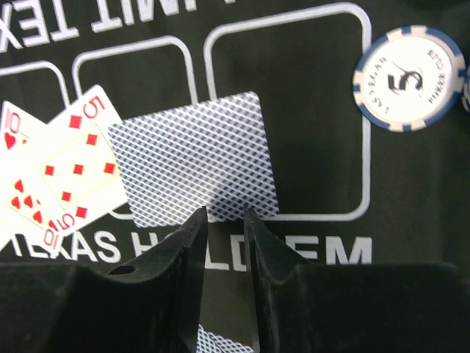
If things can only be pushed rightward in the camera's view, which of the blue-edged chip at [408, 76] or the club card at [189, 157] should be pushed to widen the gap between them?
the blue-edged chip
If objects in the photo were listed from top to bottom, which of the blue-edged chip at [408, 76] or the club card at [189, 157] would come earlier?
the blue-edged chip
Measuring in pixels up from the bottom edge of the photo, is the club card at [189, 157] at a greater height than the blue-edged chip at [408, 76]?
no
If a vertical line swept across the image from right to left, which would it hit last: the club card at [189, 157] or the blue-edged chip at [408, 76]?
the club card
